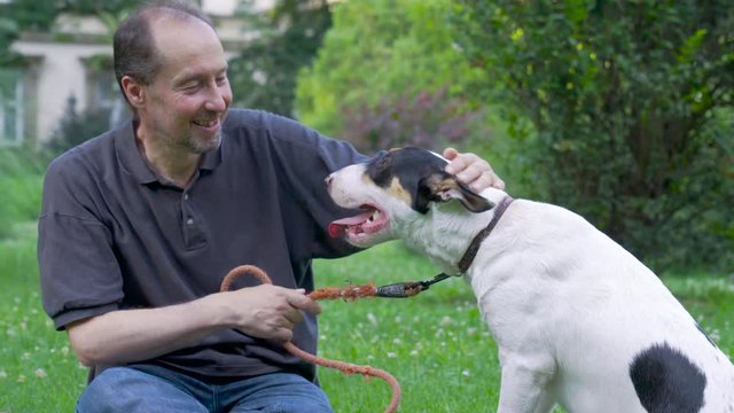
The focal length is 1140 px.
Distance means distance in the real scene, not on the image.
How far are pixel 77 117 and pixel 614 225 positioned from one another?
21.0 m

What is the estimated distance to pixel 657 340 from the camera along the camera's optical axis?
3.53 metres

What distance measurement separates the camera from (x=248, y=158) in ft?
13.8

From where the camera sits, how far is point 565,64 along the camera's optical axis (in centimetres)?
829

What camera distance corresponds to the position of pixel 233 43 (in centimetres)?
3400

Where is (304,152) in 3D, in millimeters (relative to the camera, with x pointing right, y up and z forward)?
(-233, 203, 4238)

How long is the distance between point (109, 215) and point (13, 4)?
30650mm

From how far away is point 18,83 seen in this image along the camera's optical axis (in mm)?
13906

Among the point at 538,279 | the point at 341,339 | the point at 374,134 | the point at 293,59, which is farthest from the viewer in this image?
the point at 293,59

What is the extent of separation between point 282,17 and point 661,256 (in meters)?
24.1

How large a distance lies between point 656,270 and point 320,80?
13.9 meters

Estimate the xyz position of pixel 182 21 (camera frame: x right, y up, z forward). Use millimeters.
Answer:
(-636, 640, 3934)

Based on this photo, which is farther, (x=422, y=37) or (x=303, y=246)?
(x=422, y=37)

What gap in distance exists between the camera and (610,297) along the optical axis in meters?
3.62

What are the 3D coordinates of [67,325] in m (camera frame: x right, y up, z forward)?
(-1.00, -0.40, 3.81)

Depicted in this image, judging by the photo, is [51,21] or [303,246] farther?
[51,21]

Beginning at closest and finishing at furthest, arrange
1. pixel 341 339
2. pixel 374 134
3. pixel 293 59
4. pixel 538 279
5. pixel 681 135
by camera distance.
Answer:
pixel 538 279, pixel 341 339, pixel 681 135, pixel 374 134, pixel 293 59

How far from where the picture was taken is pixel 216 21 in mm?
34719

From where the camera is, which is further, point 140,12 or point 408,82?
point 408,82

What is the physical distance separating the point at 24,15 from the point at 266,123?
29643mm

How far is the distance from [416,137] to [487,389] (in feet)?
39.0

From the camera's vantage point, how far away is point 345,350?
661 cm

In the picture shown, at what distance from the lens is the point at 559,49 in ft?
26.9
